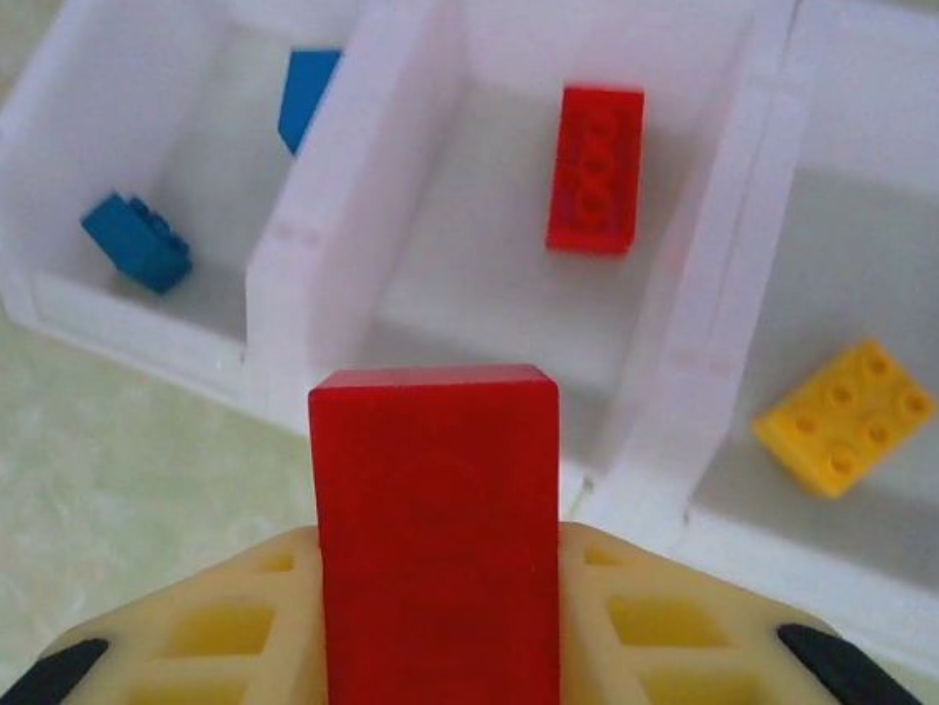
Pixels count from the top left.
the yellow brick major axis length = 0.051m.
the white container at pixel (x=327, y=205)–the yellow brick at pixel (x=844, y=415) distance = 0.185m.
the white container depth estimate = 0.199m.
